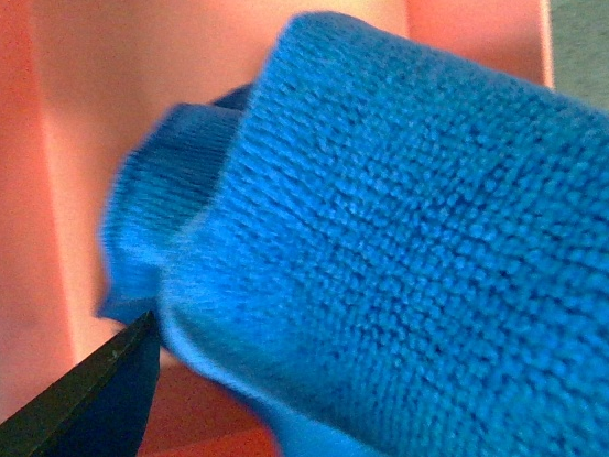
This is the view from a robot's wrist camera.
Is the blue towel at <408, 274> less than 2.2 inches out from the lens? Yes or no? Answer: No.
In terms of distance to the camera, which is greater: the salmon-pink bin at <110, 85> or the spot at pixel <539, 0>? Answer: salmon-pink bin at <110, 85>
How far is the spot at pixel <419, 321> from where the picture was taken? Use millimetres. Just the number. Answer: 70
